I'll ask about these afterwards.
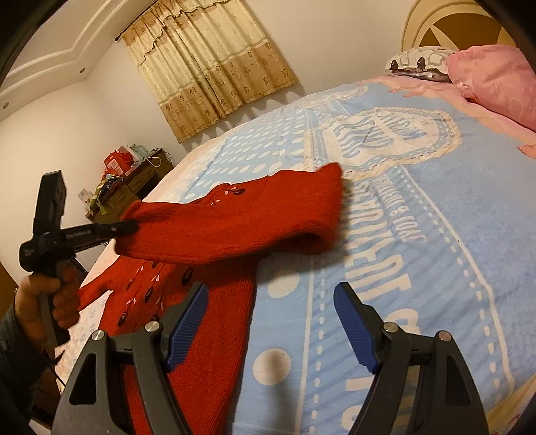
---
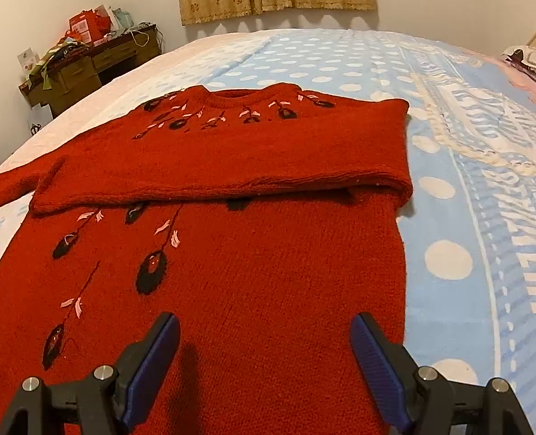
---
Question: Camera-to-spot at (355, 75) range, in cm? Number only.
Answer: 39.9

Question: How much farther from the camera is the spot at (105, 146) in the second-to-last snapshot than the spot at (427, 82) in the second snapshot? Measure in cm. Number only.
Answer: 157.5

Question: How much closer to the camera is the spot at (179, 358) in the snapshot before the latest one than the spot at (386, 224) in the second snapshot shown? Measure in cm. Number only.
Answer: 8.9

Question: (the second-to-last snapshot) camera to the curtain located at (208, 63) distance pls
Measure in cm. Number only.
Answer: 154.6

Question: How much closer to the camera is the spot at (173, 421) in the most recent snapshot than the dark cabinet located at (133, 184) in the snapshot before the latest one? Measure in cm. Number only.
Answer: 174.5

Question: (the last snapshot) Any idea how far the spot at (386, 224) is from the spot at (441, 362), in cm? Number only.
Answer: 8.5

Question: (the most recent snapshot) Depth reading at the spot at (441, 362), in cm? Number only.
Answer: 9.4

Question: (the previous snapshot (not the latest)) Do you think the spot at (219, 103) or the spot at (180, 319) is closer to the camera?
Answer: spot at (180, 319)

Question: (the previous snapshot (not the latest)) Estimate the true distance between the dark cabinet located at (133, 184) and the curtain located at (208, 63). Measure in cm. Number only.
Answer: 151.4

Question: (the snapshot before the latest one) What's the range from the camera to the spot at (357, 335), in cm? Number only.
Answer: 7.5

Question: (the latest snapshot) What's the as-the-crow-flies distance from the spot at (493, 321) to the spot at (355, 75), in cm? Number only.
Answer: 41.5

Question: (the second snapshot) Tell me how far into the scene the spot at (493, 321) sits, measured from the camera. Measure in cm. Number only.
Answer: 9.9

